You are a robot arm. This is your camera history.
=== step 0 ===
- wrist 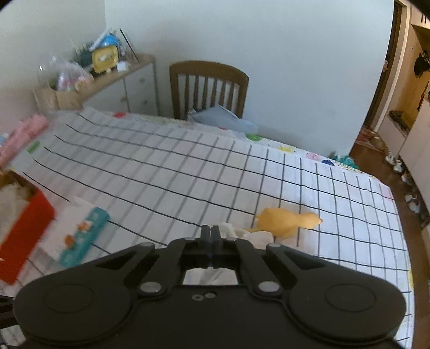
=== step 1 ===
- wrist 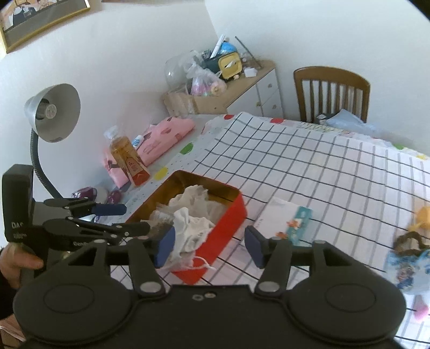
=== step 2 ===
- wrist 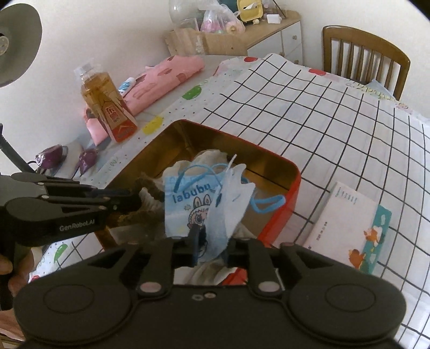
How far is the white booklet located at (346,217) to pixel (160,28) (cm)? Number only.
81.6
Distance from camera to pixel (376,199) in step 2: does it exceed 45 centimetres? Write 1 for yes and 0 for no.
0
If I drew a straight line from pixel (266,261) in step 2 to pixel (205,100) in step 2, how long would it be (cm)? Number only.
37.7
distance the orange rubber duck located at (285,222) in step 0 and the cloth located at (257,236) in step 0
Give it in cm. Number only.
5.1
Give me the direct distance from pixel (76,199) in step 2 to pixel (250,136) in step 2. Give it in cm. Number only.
24.9
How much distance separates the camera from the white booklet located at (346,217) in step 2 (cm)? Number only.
17.0
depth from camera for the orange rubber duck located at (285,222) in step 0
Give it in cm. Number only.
26.2
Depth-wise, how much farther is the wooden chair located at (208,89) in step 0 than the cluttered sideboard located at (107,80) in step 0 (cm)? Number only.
29.3
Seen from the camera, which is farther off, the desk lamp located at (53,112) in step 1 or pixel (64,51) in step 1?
pixel (64,51) in step 1
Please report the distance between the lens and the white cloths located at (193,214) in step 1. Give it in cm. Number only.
35.1
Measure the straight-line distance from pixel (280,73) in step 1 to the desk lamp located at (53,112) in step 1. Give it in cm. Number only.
116.5
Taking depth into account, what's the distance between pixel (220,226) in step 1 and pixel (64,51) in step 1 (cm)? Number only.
82.5
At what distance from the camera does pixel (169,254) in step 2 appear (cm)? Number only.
7.9
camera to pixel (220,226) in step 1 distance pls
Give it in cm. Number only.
31.7
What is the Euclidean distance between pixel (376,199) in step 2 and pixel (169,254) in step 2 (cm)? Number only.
24.9
